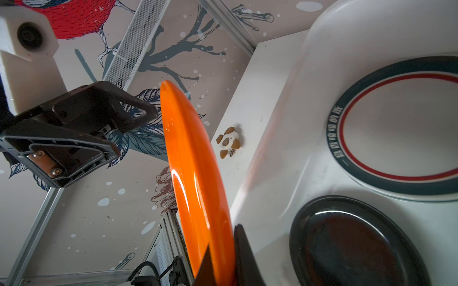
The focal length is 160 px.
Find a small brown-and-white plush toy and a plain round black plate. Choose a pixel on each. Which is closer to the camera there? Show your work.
Small brown-and-white plush toy: pixel (228, 141), depth ≈ 48.7 cm
Plain round black plate: pixel (350, 247), depth ≈ 22.5 cm
Depths: 22.5 < 48.7
Answer: plain round black plate
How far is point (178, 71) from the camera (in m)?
0.570
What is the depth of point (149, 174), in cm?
61.8
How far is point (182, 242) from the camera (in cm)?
55.8
